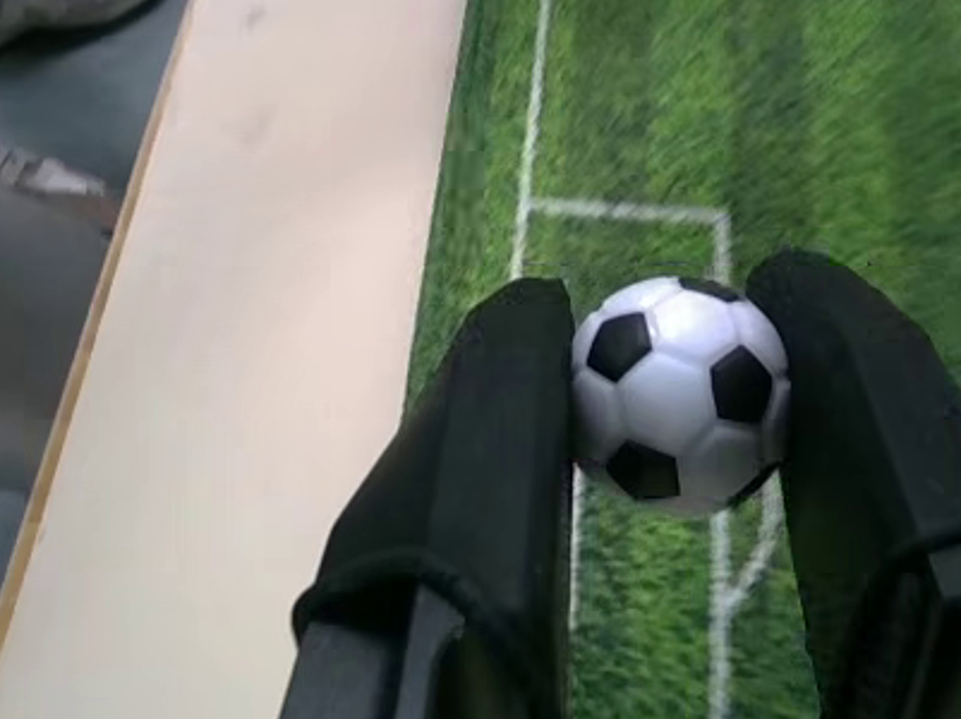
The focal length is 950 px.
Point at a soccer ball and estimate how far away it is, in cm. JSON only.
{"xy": [679, 391], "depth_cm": 7.9}
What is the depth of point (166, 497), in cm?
12.6
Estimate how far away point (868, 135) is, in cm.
15.0
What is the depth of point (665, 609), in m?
0.120
